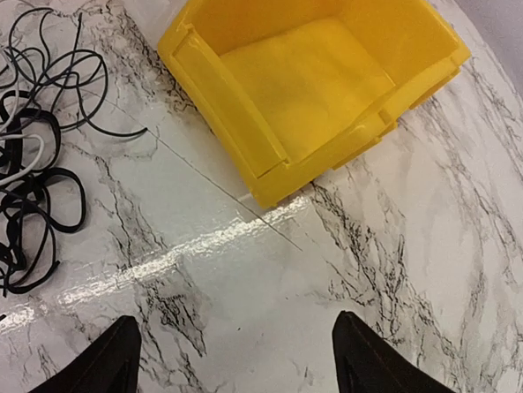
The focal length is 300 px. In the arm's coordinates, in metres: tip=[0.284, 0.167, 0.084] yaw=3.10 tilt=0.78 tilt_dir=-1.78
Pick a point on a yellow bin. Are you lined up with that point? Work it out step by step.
Yellow bin: at (302, 65)
Spot straight below the gripper: (216, 308)
Offset right in the picture ≈ 0.063 m
Offset up in the picture ≈ 0.169 m
Picture right, in the arm's axes = (cos(yaw), sin(yaw)) = (cos(3.10), sin(3.10)) = (-0.999, 0.042)
Picture up, in the arm's axes = (-sin(yaw), cos(yaw)) = (-0.042, -0.999)
Move = offset right * picture right + offset up * picture up = 0.063 * (-0.999, 0.042) + 0.169 * (-0.042, -0.999) = (-0.070, -0.166) m
New position = tip + move = (0.284, 0.167) + (-0.070, -0.166) = (0.214, 0.001) m
Distance to move = sqrt((-0.070)^2 + (-0.166)^2) = 0.180 m
Lined up (within 0.02 m)? 0.180 >= 0.02, so no
